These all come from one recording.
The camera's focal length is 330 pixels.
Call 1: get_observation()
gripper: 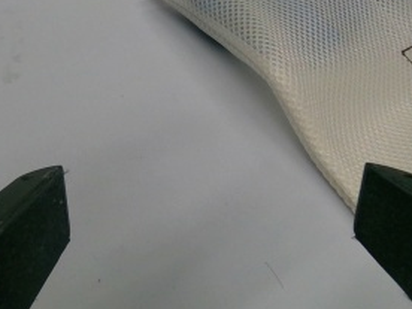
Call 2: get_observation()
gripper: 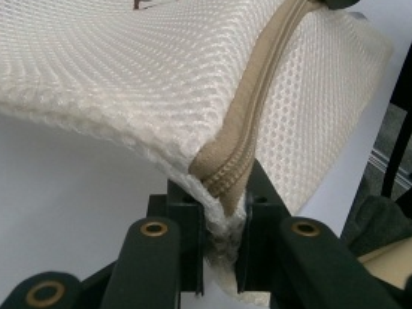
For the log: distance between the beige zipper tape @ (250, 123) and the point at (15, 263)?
About 8.9 cm, straight-line.
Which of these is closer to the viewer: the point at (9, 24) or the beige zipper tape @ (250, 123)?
It looks like the beige zipper tape @ (250, 123) is nearer.
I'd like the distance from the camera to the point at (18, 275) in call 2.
Maybe 10.1 cm.
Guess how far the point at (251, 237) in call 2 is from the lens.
It's roughly 7.6 cm from the lens.
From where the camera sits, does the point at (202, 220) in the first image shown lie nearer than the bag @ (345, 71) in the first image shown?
yes
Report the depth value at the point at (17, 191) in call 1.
That's 7.3 cm.
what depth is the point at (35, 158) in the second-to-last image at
18.1 cm or so.
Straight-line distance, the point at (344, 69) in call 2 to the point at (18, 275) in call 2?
Somewhere around 19.0 cm.
